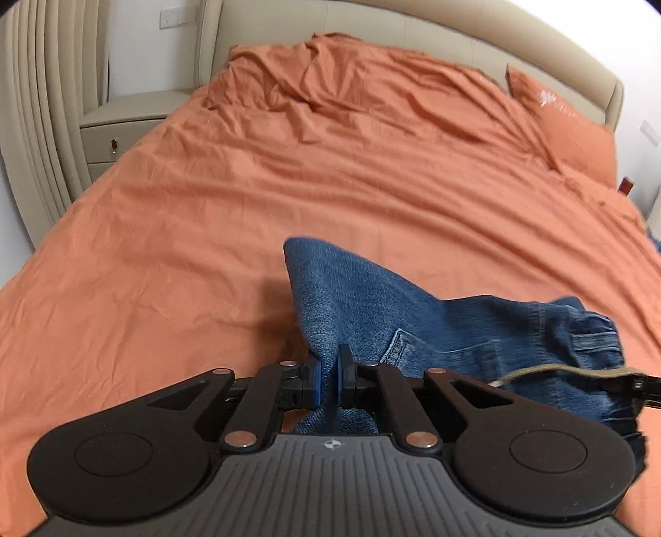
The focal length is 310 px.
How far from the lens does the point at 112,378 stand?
0.162 meters

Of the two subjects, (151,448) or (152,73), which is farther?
(152,73)

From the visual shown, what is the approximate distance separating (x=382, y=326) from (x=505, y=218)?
383 millimetres

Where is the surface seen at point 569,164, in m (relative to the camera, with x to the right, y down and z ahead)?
(0.868, -0.405, 0.812)

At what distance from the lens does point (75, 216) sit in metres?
0.266

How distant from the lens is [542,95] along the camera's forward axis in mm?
785

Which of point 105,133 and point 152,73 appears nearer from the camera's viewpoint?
point 105,133

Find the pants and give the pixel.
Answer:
[413, 313]

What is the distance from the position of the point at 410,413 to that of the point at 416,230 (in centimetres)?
30.3

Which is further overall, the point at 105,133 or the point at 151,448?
the point at 105,133

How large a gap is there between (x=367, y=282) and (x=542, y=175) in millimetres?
762

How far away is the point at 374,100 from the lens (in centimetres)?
62.4

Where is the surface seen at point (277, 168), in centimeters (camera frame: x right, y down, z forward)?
(-6.8, -13.8, 37.5)

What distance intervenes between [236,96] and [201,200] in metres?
0.529

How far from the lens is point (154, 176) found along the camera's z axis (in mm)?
333

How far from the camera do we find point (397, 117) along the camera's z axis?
0.624 m

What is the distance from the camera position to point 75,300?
0.194 meters

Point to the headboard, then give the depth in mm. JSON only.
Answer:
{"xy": [413, 29], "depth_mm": 784}

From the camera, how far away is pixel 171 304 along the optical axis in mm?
217

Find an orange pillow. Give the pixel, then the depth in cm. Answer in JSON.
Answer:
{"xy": [569, 123], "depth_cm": 78.1}
